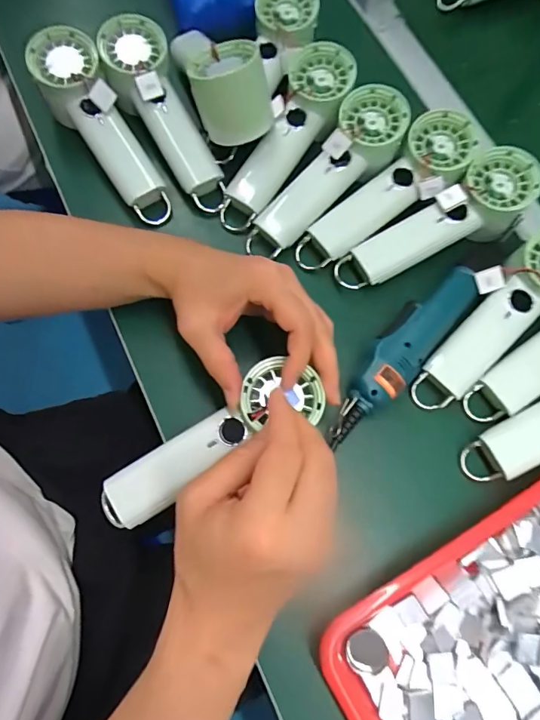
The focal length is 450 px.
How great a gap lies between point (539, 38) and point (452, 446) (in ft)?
2.300

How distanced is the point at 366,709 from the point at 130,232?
40.7 cm

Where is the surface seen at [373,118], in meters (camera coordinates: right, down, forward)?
(0.098, -0.228, 0.421)

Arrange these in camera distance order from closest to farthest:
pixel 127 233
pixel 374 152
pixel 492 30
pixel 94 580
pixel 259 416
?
pixel 259 416
pixel 127 233
pixel 374 152
pixel 94 580
pixel 492 30

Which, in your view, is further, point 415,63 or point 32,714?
point 415,63

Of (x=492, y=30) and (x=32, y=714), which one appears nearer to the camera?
(x=32, y=714)

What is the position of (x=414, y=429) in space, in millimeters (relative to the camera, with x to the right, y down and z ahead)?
(128, 62, 394)

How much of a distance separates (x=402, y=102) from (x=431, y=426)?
0.297 meters

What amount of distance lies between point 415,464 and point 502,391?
0.317ft

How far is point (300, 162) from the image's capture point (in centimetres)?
43.3

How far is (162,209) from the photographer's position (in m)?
0.431

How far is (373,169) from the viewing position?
42.2cm

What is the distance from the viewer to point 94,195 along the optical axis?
47.0 cm

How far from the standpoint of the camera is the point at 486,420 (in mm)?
388

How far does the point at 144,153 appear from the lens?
1.408 ft

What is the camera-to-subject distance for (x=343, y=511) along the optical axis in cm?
38.3

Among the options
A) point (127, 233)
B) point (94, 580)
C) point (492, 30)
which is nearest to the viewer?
point (127, 233)

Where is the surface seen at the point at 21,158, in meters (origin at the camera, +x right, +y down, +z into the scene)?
(-0.377, -0.305, 0.678)

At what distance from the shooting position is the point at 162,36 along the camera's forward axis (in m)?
0.425

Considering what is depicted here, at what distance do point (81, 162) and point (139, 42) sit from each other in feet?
0.415

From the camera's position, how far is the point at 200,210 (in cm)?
43.6

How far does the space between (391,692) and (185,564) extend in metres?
0.213

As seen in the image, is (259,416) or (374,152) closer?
(259,416)
